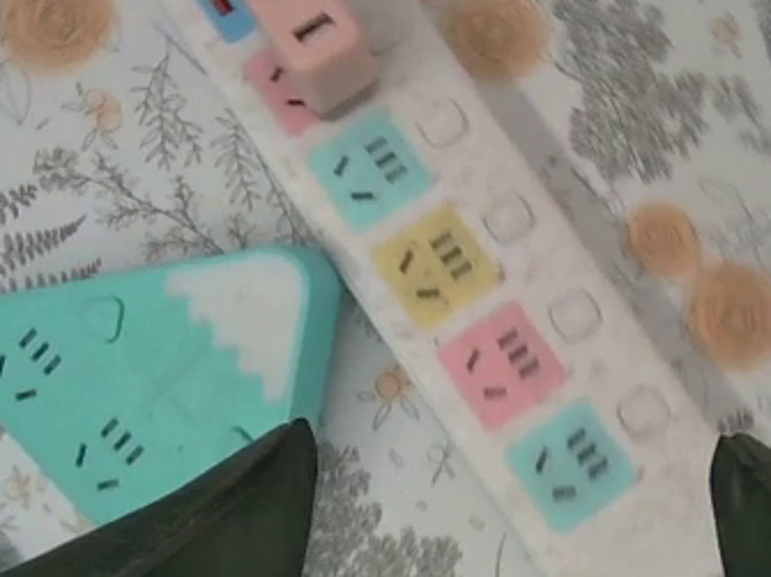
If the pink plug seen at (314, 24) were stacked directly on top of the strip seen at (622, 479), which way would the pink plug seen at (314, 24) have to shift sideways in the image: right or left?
Right
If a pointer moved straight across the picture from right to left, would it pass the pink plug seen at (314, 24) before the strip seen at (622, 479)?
No
